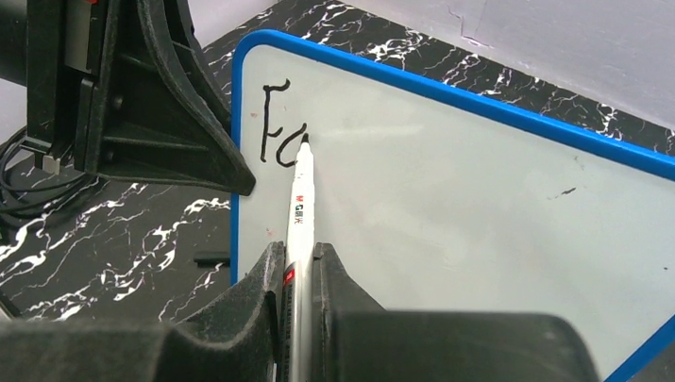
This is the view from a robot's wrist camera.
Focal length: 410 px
Given 39 centimeters, is the surface at (x=180, y=207) nearer the camera than that?
A: No B: Yes
A
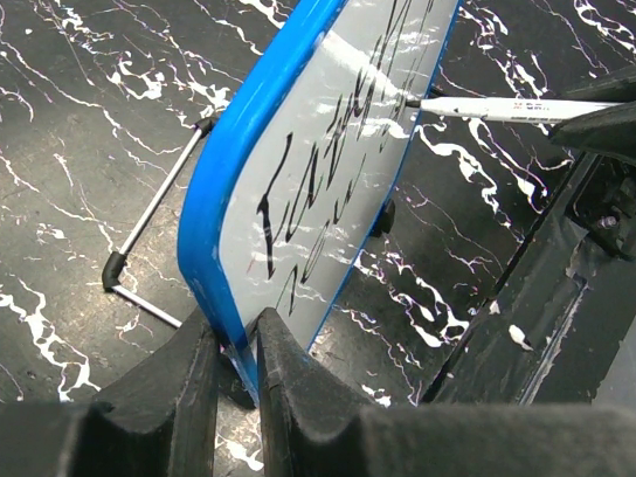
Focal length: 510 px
Given 68 centimeters, is the surface at (x=22, y=360) nearer the camera than that?
A: No B: Yes
B
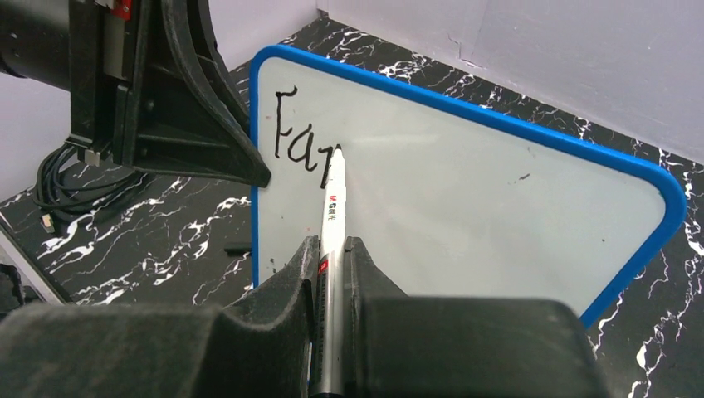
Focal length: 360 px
Given 30 centimeters, is the surface at (x=481, y=93) nearer the camera than that?
A: Yes B: No
B
